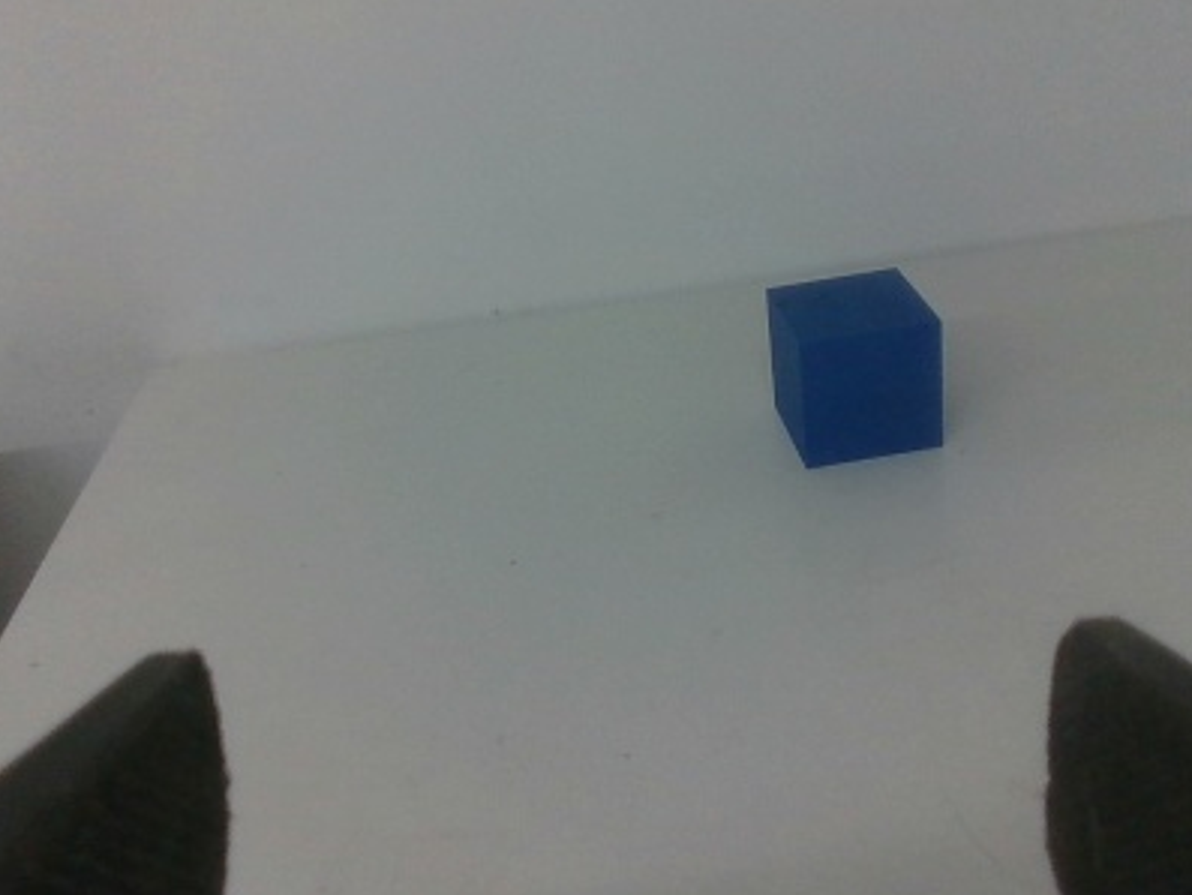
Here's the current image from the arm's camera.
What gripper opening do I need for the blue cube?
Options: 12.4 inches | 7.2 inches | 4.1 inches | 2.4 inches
2.4 inches
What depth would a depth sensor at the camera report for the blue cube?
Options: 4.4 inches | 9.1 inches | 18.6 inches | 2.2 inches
18.6 inches
